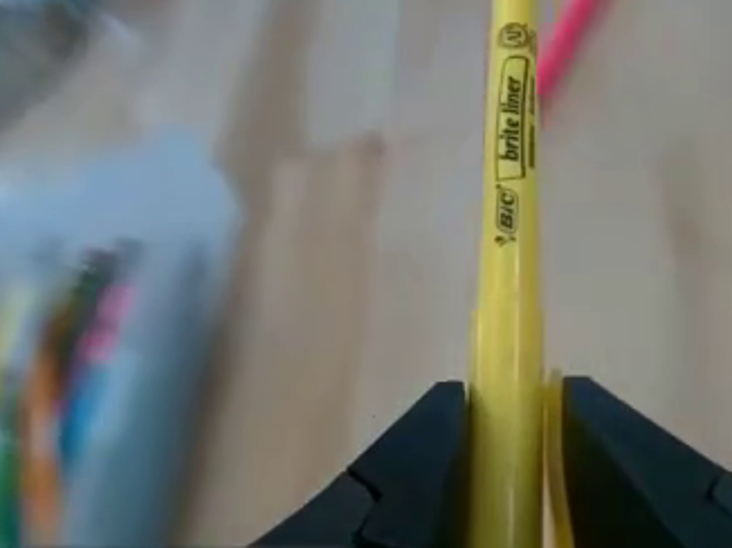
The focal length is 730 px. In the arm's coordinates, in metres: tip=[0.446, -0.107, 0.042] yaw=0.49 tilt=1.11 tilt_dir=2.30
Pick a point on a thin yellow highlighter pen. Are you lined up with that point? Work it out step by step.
Thin yellow highlighter pen: at (504, 396)
Spot straight below the gripper: (519, 416)
Error right in the image ≈ -0.001 m
Error up in the image ≈ 0.002 m
Image right, in the arm's axes = (cos(yaw), sin(yaw)) = (cos(0.49), sin(0.49)) = (0.882, 0.471)
Image up, in the arm's axes = (-sin(yaw), cos(yaw)) = (-0.471, 0.882)
Move = error right × image right + error up × image up = -0.001 × (0.882, 0.471) + 0.002 × (-0.471, 0.882) = (-0.002, 0.001) m
New position = tip + move = (0.446, -0.107) + (-0.002, 0.001) = (0.444, -0.106) m
Distance to move = √((-0.002)² + 0.001²) = 0.002 m
Lined up (within 0.02 m)? 0.002 < 0.02, so yes
